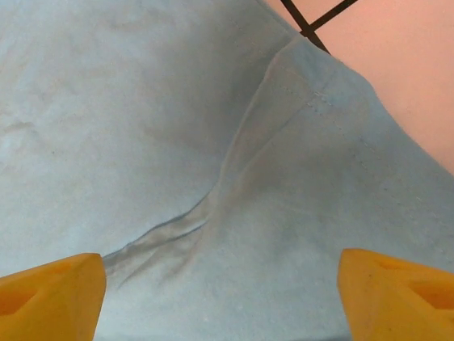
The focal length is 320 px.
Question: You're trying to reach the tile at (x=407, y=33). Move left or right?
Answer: Relative to the gripper, the tile at (x=407, y=33) is on the right.

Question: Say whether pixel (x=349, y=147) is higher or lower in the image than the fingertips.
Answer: In the image, pixel (x=349, y=147) appears higher than the fingertips.

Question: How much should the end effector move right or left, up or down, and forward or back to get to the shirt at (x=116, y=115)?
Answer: The fingertips will meet the shirt at (x=116, y=115) after a gripper-frame move of 59 millimeters left, 7 millimeters up and 110 millimeters forward.

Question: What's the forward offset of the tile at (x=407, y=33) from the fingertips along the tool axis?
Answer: Projected onto the approach axis, the distance from the fingertips to the tile at (x=407, y=33) comes to 73 millimeters.

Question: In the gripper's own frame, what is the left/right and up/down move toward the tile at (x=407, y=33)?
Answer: To center the tile at (x=407, y=33) on the tool axis, the gripper moves 79 millimeters right and 57 millimeters up.

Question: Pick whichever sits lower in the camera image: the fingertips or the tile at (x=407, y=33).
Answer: In the camera image, the fingertips appear lower than the tile at (x=407, y=33).

